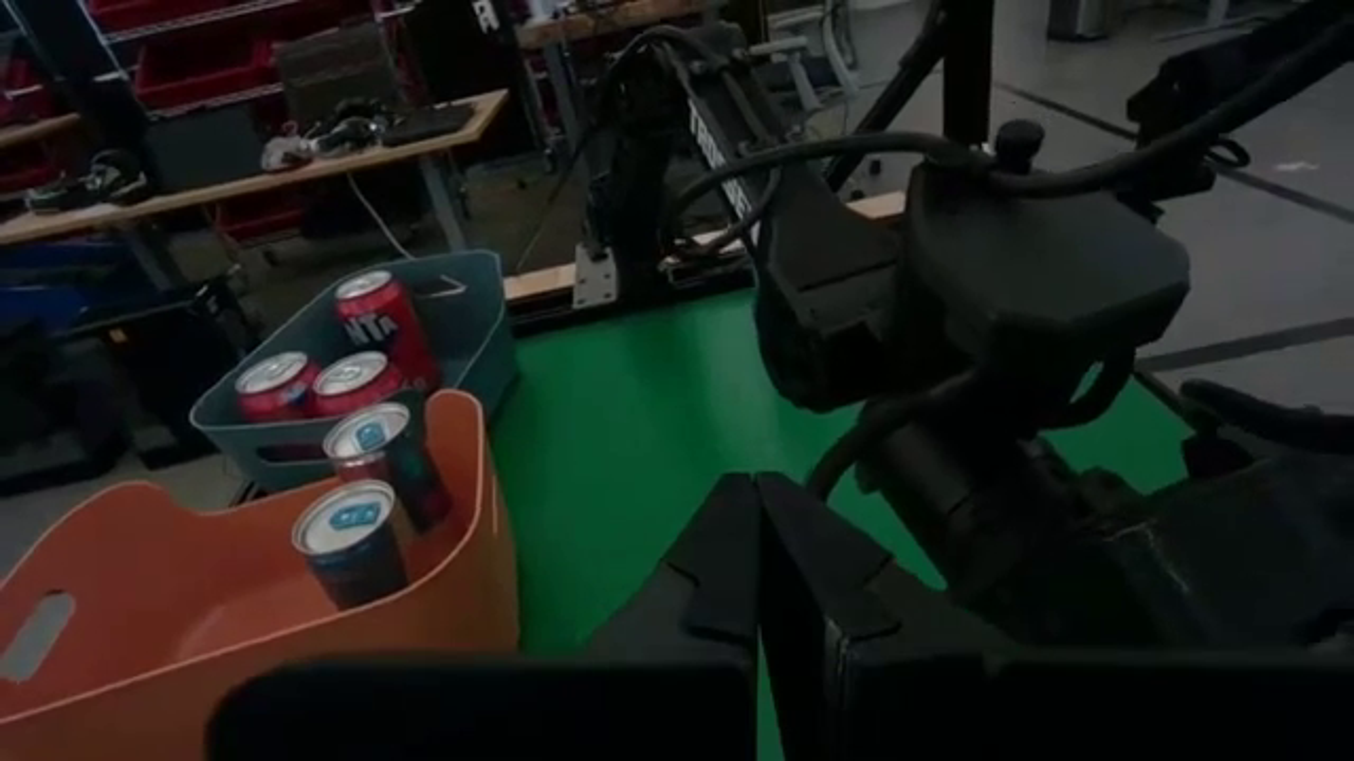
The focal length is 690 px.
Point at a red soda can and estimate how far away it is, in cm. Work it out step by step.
Pixel: (276, 381)
Endpoints: (238, 391), (311, 383)
Size in pixels = sqrt((311 - 238)^2 + (391 - 383)^2) = 73 px
True size: about 5.4 cm
Distance from the camera = focal length * true size / size in pixels = 690 * 5.4 / 73 = 51.0 cm
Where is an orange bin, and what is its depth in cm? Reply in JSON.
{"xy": [204, 609], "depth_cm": 48.5}
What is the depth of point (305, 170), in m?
2.195
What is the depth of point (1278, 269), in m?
1.956
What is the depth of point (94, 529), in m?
0.430
